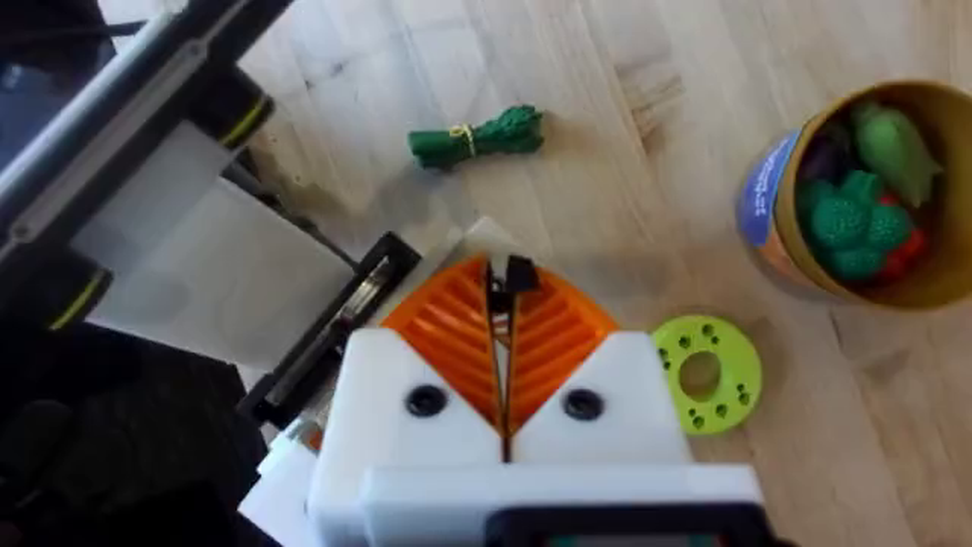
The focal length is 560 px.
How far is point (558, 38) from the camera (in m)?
0.431
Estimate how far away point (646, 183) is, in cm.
43.1
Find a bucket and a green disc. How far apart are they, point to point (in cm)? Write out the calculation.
Bucket: at (851, 189), depth ≈ 34.7 cm
Green disc: at (706, 369), depth ≈ 42.7 cm
Offset in the image plane ≈ 14.1 cm
Depth offset = 42.7 - 34.7 = 8.0 cm
Straight-line distance = √(offset in the image plane² + depth offset²) = √(14.1² + 8.0²) = 16.2 cm
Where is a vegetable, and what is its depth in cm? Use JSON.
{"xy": [474, 139], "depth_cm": 41.1}
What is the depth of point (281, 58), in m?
0.437
